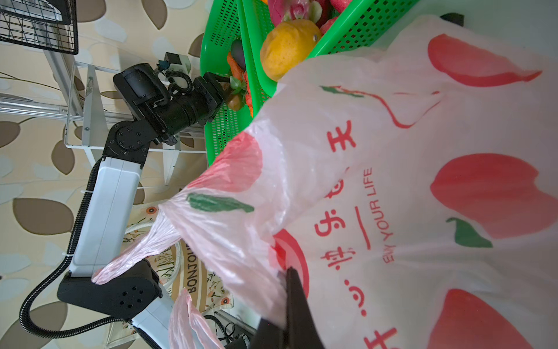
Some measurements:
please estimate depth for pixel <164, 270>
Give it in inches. 20.3 in
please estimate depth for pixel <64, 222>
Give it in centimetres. 61.1 cm
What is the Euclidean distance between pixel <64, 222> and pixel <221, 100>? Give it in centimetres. 65.5 cm
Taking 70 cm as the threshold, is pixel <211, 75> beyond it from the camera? nope
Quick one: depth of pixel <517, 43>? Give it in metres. 0.152 m
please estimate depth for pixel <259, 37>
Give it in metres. 0.301 m
